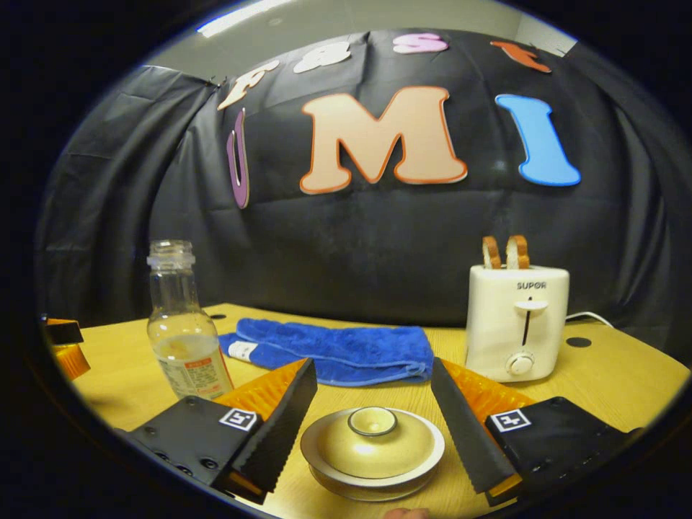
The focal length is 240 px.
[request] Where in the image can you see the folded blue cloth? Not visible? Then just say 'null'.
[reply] 343,349
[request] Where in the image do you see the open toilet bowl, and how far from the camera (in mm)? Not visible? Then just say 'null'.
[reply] null
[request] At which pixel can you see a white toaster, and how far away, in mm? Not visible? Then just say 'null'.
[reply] 517,325, 199 millimeters
